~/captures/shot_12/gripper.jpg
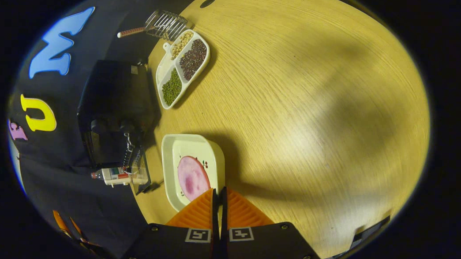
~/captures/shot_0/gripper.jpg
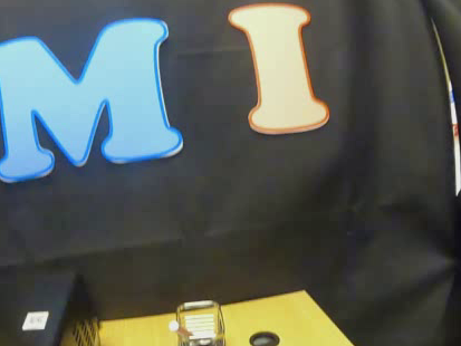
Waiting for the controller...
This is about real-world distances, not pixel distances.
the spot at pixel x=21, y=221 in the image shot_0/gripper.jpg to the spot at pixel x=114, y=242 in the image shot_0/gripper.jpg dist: 18.1 cm
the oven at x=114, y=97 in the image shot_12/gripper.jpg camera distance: 21.9 cm
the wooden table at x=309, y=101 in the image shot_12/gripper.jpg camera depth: 11.1 cm
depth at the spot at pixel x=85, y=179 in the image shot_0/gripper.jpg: 58.9 cm
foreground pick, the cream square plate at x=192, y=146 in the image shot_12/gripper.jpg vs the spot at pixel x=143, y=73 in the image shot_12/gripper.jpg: the cream square plate at x=192, y=146 in the image shot_12/gripper.jpg
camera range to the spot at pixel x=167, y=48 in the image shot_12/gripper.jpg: 25.2 cm
